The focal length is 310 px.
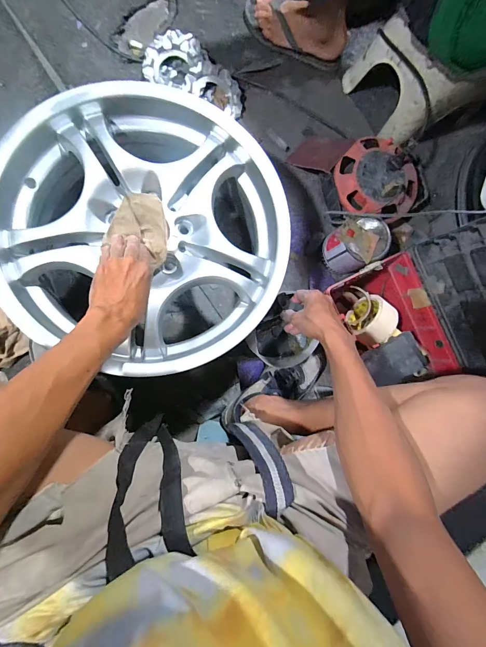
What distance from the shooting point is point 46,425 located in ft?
0.91

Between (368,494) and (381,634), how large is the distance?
0.15 metres

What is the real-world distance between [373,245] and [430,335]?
0.736 feet

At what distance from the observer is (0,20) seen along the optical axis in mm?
642

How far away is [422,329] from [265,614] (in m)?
0.60

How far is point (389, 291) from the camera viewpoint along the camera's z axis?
2.263 ft

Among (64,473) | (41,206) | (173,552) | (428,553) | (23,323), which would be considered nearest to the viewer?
(428,553)

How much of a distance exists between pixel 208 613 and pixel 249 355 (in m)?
0.49

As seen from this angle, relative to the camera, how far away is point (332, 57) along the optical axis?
769mm

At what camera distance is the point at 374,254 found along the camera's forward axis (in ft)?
2.09

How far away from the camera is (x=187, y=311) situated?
0.68m

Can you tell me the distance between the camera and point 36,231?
0.49 m

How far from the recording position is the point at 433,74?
0.59 metres

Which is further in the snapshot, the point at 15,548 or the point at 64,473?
the point at 64,473

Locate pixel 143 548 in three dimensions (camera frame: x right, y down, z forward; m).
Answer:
(-0.098, 0.220, 0.304)

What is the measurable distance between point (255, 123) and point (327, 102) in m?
0.18

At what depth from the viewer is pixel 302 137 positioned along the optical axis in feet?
2.40

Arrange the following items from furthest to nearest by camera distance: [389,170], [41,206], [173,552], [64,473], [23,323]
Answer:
[389,170] → [41,206] → [23,323] → [64,473] → [173,552]

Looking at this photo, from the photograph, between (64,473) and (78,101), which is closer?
(64,473)

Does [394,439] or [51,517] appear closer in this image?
[51,517]

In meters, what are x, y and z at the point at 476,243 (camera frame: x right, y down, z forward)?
(0.377, -0.129, 0.500)

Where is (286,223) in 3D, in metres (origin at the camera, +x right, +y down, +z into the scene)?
(0.073, -0.168, 0.520)

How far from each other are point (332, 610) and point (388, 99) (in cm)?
93.3
